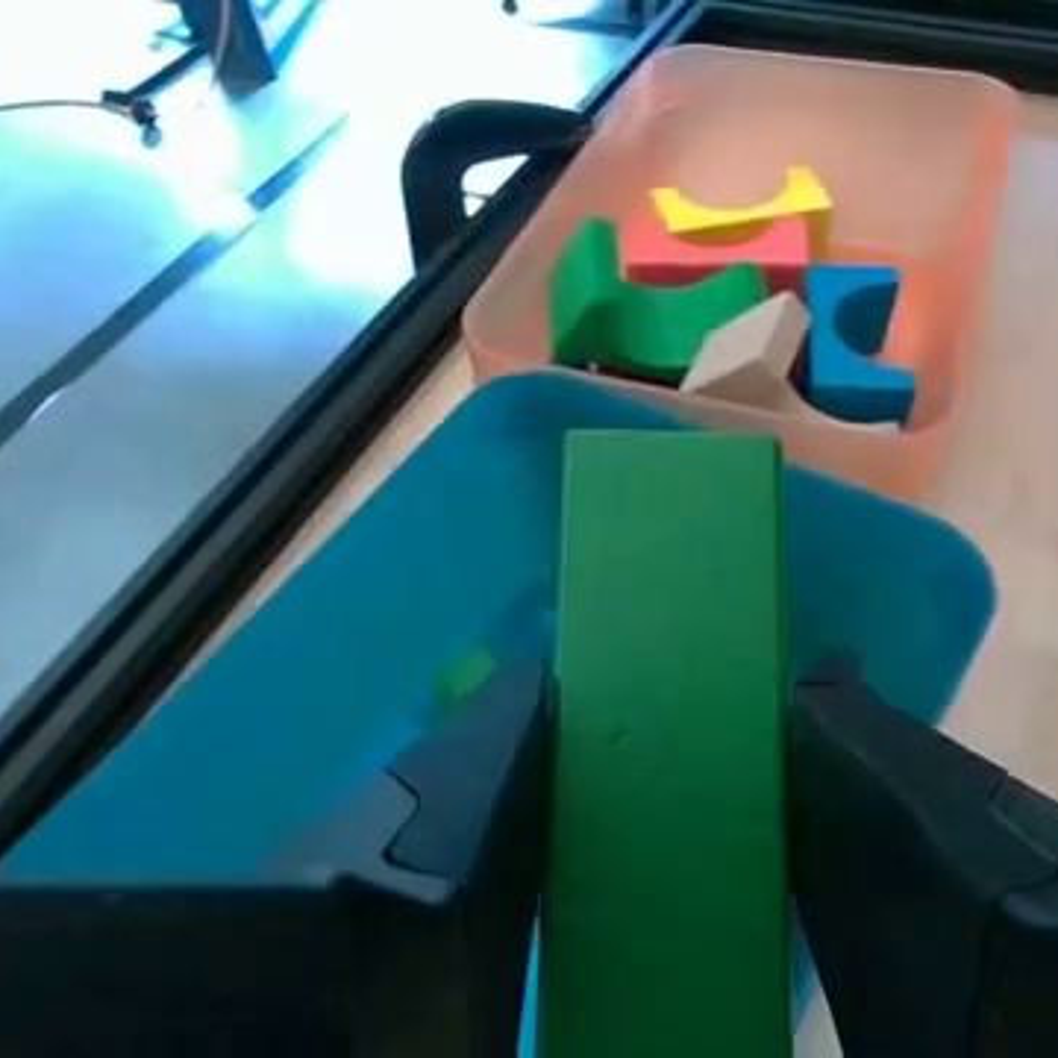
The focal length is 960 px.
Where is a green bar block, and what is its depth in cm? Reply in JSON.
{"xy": [665, 965], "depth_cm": 8.6}
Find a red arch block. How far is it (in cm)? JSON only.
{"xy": [665, 260], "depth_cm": 31.9}
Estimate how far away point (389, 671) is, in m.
0.229
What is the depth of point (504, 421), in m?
0.238
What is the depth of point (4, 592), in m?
1.386
